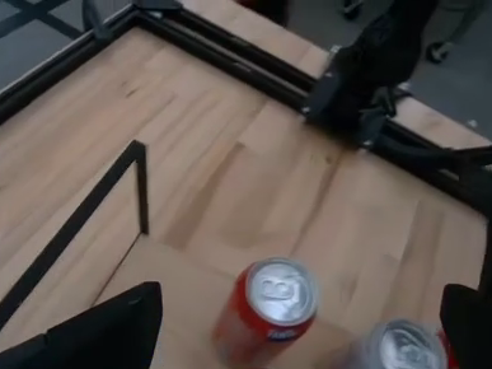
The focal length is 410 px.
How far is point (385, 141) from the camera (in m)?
0.652
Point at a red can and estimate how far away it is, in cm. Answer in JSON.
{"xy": [270, 311], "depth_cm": 29.1}
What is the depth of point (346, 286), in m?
0.514
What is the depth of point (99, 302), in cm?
38.4
